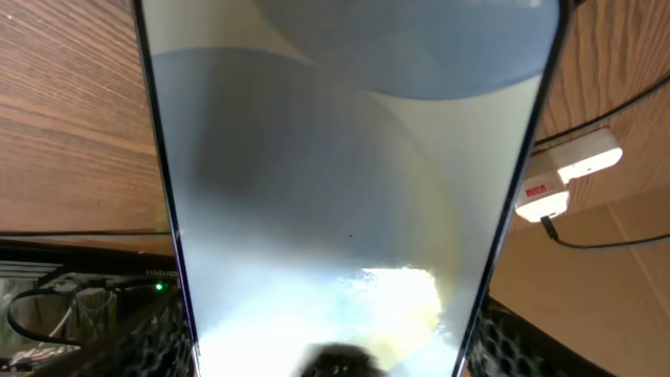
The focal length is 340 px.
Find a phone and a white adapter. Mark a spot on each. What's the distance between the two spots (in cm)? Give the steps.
Phone: pixel (345, 109), depth ~ 6.6 cm
White adapter: pixel (589, 153), depth ~ 32.4 cm
Offset in the image plane ~ 24.3 cm
Depth offset = 32.4 - 6.6 = 25.8 cm
Straight-line distance = sqrt(offset in the image plane**2 + depth offset**2) = sqrt(24.3**2 + 25.8**2) = 35.4 cm
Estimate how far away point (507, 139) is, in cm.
6.5
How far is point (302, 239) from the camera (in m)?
0.078
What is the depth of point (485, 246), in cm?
7.6
